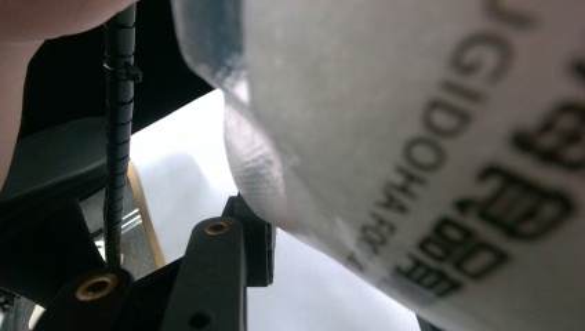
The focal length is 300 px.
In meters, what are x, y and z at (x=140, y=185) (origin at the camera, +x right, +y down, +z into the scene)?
(-0.164, 0.022, 0.323)

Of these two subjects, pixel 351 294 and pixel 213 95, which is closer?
pixel 351 294

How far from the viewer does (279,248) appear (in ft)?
0.764

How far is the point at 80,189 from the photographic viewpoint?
0.216 m

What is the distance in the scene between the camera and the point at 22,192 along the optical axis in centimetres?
19.5

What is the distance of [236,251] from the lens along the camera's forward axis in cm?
7.4

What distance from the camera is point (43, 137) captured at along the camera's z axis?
24.1cm

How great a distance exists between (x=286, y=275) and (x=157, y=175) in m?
0.189

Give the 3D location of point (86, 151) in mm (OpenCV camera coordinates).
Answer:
(-155, -11, 225)

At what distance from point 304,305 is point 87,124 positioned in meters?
0.228

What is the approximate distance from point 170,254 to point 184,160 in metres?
0.110

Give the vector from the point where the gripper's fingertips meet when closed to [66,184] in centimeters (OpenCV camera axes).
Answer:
(-16.6, 0.7, 9.5)

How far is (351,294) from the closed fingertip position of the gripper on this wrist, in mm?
121

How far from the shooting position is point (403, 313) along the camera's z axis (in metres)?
0.184

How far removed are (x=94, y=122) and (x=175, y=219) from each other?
0.360 feet

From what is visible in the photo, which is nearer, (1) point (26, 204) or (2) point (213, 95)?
(1) point (26, 204)

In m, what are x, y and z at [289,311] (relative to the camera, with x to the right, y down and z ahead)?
(-0.002, 0.099, 0.202)

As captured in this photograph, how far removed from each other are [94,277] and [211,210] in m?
0.208

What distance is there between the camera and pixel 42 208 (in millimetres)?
208

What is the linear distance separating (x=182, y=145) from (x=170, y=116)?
0.223 feet

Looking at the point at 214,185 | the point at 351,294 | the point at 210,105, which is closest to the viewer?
the point at 351,294

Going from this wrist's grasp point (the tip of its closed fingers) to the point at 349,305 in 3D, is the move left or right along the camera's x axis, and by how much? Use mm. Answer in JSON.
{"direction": "right", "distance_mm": 29}

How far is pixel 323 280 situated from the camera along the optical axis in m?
0.208

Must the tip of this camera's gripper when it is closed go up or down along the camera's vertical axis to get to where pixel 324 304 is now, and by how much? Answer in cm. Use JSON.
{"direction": "down", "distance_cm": 8.6}

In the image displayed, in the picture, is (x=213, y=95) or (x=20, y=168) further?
(x=213, y=95)

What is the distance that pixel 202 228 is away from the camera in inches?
3.23

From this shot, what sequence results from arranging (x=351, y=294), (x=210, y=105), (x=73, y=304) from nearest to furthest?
(x=73, y=304) < (x=351, y=294) < (x=210, y=105)
